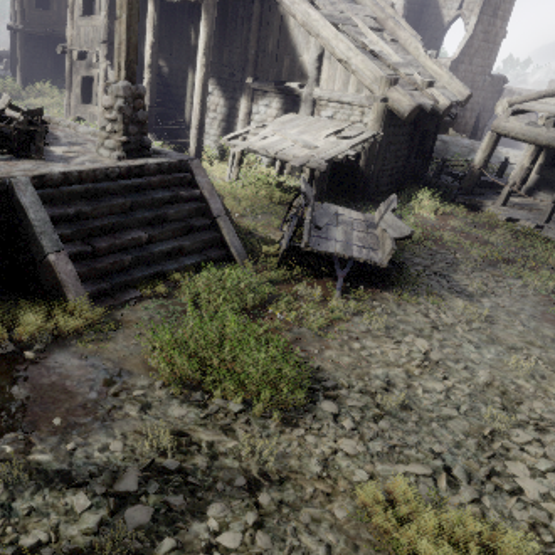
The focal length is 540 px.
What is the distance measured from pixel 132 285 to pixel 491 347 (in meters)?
5.70

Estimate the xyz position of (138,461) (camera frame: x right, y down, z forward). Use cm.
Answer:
(-135, 179, 490)

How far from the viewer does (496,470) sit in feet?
19.3

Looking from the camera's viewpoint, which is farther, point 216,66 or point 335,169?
point 216,66

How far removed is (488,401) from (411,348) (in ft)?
4.35

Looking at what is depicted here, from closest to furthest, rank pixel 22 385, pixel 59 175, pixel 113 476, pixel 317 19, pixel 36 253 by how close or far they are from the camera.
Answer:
1. pixel 113 476
2. pixel 22 385
3. pixel 36 253
4. pixel 59 175
5. pixel 317 19

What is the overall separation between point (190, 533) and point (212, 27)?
1582 cm

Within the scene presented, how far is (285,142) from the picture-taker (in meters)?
15.7

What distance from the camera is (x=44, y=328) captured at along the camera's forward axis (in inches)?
265

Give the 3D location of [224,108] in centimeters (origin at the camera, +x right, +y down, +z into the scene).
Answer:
(-197, -569, 1969)

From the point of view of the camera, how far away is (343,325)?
8388 mm

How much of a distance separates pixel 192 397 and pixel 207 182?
18.0ft

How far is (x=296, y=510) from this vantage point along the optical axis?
4.73m

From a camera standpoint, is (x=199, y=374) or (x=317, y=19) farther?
(x=317, y=19)

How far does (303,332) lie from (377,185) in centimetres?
1049

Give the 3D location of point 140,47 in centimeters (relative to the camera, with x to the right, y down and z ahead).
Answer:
(-516, -824, 2076)

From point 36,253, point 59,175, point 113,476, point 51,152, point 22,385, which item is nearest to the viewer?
point 113,476

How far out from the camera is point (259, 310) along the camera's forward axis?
8632 millimetres

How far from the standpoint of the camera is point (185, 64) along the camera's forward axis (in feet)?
66.4

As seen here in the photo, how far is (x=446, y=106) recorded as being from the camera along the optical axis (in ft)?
59.4

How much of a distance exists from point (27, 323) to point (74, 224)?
2256 mm

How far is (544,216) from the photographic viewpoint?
1599 cm

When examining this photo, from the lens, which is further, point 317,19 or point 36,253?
point 317,19
